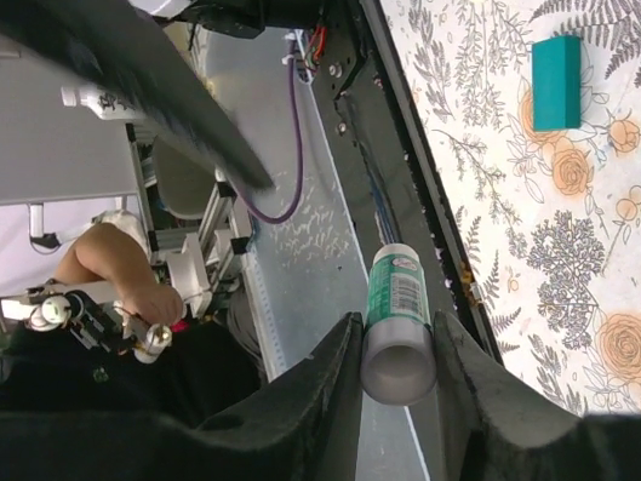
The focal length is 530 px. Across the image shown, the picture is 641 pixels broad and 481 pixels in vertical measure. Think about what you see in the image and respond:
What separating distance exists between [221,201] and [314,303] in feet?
1.170

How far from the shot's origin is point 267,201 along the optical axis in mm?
784

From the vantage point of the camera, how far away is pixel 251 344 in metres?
1.038

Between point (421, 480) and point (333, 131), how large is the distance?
0.359 metres

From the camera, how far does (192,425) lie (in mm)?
1058

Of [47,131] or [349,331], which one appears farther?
[47,131]

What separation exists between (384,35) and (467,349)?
0.401m

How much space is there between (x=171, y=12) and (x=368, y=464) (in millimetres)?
494

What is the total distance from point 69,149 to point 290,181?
1944 millimetres

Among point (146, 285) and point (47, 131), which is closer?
point (146, 285)

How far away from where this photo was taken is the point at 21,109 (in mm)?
2253

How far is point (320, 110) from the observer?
57.4 cm

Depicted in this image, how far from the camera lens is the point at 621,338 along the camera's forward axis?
27.0 cm

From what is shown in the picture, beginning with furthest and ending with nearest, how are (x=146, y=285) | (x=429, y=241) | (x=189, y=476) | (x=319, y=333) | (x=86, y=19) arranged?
(x=146, y=285) > (x=319, y=333) > (x=429, y=241) > (x=86, y=19) > (x=189, y=476)

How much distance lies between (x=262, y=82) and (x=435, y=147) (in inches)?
15.38

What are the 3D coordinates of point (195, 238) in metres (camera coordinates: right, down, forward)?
(-0.258, -0.004, 1.164)

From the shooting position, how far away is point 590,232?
281 millimetres

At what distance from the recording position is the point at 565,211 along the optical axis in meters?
0.296

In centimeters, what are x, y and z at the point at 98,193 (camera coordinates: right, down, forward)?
(-91.9, -19.6, 238.1)

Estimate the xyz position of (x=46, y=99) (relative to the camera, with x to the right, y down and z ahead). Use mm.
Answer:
(-1085, -563, 2313)

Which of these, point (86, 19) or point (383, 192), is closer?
point (86, 19)

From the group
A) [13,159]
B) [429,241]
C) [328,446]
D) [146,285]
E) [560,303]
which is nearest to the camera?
[328,446]

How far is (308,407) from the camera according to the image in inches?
3.19
